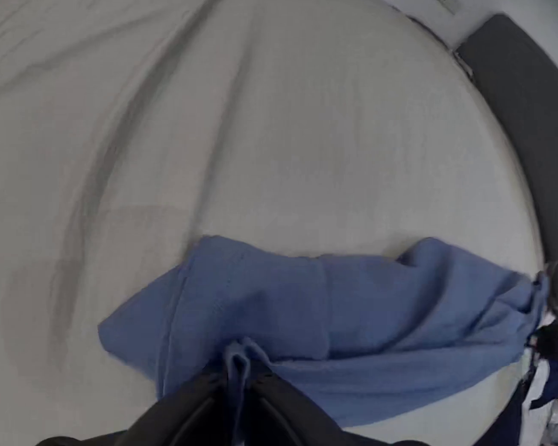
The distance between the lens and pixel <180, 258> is 11.7 centimeters.
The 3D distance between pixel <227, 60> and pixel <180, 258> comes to 16.8 centimeters.
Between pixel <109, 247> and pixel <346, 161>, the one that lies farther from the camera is pixel <346, 161>.
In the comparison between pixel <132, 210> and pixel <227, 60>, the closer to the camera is pixel <132, 210>.
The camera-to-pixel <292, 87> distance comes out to 19.2 centimeters.
